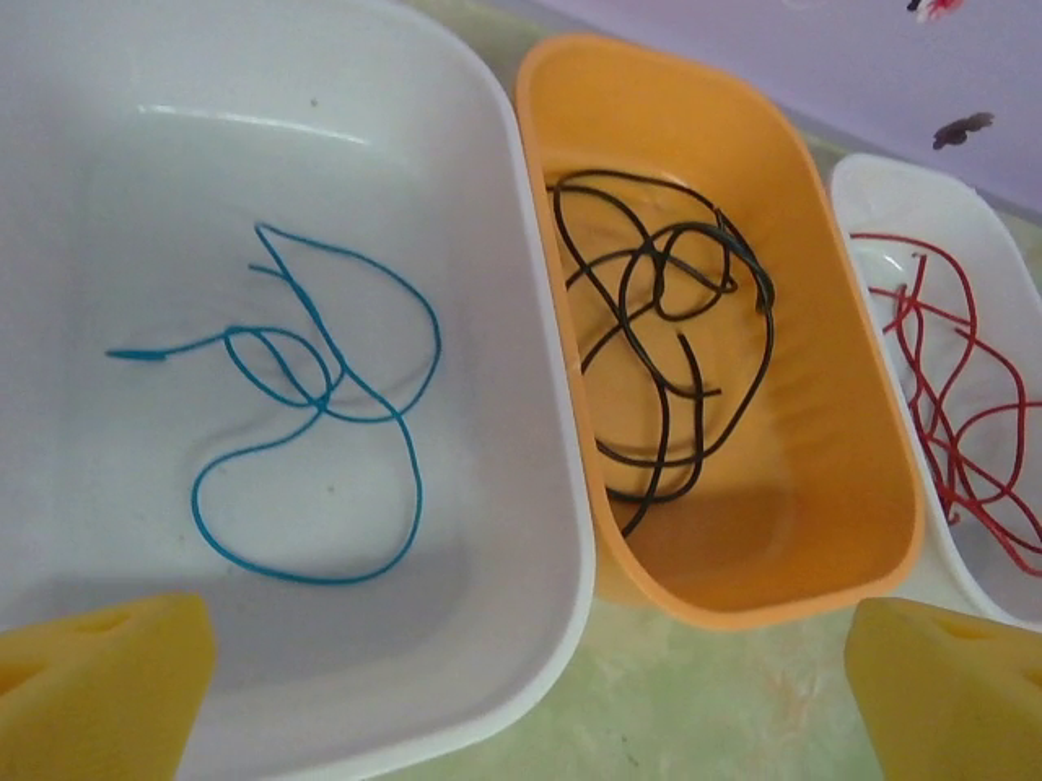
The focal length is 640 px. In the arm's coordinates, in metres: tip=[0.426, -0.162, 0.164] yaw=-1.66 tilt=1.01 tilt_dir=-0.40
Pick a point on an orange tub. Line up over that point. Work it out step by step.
Orange tub: at (814, 552)
Going straight down, the gripper lands at: (345, 636)
Gap right in the picture ≈ 0.195 m
Gap up in the picture ≈ 0.041 m
Picture right, in the arm's axes = (cos(yaw), sin(yaw)) = (cos(-1.66), sin(-1.66)) = (-0.089, -0.996)
Picture up, in the arm's axes = (-sin(yaw), cos(yaw)) = (0.996, -0.089)
Move = gap right × picture right + gap up × picture up = 0.195 × (-0.089, -0.996) + 0.041 × (0.996, -0.089) = (0.023, -0.198) m
Goal = tip + move = (0.426, -0.162) + (0.023, -0.198) = (0.449, -0.360) m
Distance to move = √(0.023² + (-0.198)²) = 0.199 m
Already lined up (within 0.02 m)? 0.199 ≥ 0.02, so no
